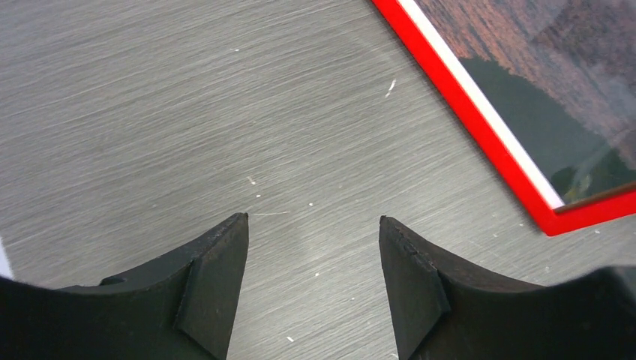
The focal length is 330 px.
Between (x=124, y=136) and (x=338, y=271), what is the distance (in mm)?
263

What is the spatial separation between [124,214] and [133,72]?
15.1 cm

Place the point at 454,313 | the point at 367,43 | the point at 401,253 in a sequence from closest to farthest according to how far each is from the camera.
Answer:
the point at 454,313
the point at 401,253
the point at 367,43

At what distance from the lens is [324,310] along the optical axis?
1.098 feet

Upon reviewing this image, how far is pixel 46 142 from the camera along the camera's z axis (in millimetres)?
325

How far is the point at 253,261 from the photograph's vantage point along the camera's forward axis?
33.3cm

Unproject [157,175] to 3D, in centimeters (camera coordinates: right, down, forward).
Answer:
(-16.5, -0.7, 33.3)

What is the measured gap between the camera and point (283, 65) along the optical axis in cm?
35.8

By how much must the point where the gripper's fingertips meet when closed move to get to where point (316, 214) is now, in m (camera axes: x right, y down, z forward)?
(0.001, 0.016, 0.195)

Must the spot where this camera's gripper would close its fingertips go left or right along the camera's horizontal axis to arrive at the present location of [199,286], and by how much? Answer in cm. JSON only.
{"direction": "left", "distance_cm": 3.0}

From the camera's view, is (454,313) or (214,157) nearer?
(454,313)

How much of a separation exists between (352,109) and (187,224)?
0.704 feet

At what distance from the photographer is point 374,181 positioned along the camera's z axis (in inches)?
13.96

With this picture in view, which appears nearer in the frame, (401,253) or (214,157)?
(401,253)

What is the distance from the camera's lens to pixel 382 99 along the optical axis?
36.6 centimetres

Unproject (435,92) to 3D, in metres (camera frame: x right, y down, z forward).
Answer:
(0.136, -0.103, 0.373)

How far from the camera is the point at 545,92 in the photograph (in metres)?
0.38

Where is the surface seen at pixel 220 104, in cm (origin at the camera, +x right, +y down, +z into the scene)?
(-10.4, -8.3, 34.7)

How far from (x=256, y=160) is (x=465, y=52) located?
0.27 m

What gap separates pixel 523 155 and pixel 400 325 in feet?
1.10

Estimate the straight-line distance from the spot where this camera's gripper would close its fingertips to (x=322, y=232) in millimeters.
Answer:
197

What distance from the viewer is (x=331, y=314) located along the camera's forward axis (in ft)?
1.10

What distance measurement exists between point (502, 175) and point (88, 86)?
1.516 ft

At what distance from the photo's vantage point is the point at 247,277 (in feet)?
1.09

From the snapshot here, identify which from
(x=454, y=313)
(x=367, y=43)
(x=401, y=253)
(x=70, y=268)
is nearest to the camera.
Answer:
(x=454, y=313)

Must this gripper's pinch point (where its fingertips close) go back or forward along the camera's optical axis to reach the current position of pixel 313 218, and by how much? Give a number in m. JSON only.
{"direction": "forward", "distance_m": 0.194}

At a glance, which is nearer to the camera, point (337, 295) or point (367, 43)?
point (337, 295)
